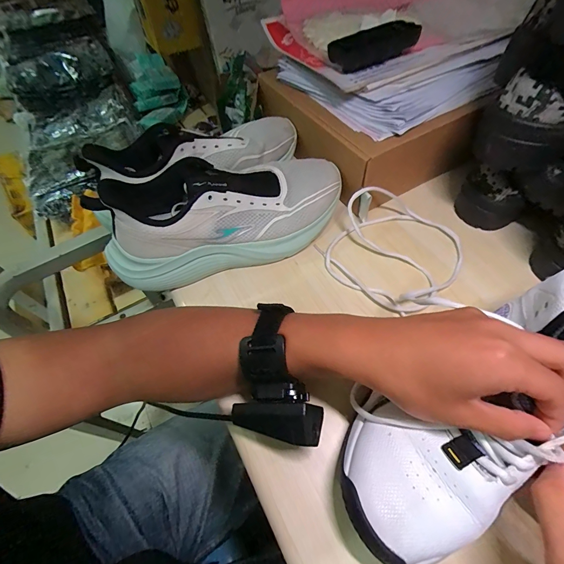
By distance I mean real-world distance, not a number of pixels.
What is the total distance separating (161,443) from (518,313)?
47.9cm

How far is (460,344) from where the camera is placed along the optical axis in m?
0.19

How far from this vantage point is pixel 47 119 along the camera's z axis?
120.2cm

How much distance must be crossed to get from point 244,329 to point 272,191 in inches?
7.24

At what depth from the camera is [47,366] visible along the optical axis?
0.815 ft

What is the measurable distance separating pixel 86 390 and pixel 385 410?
24.2 centimetres

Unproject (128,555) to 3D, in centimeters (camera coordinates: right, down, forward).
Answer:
(-18.4, 32.8, 37.7)

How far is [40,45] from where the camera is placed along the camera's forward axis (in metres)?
1.39

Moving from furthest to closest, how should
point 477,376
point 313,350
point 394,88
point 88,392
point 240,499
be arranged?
1. point 240,499
2. point 394,88
3. point 88,392
4. point 313,350
5. point 477,376

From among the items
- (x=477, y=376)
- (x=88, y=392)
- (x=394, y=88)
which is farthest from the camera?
(x=394, y=88)

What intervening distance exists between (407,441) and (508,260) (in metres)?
0.28

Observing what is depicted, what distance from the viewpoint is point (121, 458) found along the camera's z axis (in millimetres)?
467

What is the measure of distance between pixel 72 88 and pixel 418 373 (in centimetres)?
158.3

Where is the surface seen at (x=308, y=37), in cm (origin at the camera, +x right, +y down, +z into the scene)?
(3.7, -33.9, 43.5)

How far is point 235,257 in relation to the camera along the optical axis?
36.3 cm

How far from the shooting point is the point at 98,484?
431mm

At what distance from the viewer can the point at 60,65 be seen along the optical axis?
1201 mm

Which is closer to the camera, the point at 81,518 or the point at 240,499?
the point at 81,518

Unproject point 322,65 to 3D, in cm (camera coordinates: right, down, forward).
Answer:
(5.3, -28.2, 40.9)

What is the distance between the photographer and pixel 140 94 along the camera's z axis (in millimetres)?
1253

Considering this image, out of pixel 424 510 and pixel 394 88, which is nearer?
pixel 424 510

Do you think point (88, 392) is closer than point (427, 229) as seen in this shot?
Yes

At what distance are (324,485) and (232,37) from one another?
1.03 metres
